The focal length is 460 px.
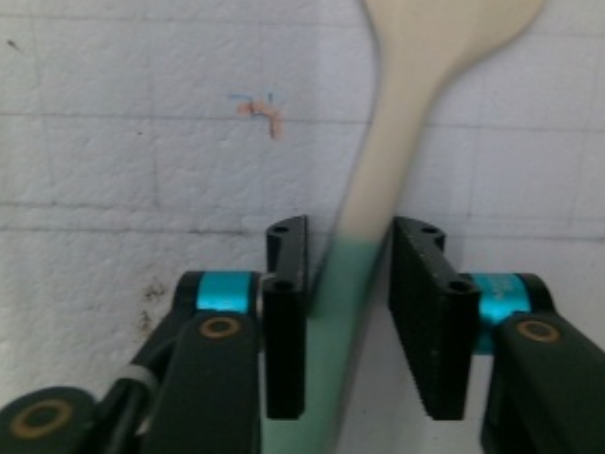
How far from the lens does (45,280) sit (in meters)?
0.112

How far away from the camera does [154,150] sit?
0.103 meters

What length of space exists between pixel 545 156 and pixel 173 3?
3.46 inches

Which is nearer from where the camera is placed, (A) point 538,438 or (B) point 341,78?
(A) point 538,438

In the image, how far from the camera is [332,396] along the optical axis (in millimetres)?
100

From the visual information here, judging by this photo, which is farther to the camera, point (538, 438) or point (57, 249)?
point (57, 249)

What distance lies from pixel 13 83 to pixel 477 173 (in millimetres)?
105

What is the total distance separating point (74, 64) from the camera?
0.321ft

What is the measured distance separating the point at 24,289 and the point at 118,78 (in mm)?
57

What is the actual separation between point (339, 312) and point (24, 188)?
0.253ft

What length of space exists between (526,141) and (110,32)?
0.094m

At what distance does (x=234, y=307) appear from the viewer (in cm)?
7.5

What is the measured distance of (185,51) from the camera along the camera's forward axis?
9.7cm

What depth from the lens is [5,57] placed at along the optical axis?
0.097 m

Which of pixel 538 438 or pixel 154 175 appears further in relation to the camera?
pixel 154 175

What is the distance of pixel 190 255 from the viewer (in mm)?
110

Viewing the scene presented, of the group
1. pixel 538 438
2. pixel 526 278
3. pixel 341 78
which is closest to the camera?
pixel 538 438

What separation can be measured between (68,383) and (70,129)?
0.217 feet

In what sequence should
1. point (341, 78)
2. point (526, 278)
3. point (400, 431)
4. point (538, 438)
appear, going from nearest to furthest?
point (538, 438) → point (526, 278) → point (341, 78) → point (400, 431)

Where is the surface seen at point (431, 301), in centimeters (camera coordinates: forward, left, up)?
(7.2, -2.0, -1.2)

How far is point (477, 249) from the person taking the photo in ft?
0.360

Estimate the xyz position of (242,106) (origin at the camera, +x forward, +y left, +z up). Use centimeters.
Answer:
(10.0, 1.3, 2.6)

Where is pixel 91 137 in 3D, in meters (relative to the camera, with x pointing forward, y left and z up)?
(0.102, 0.047, 0.020)
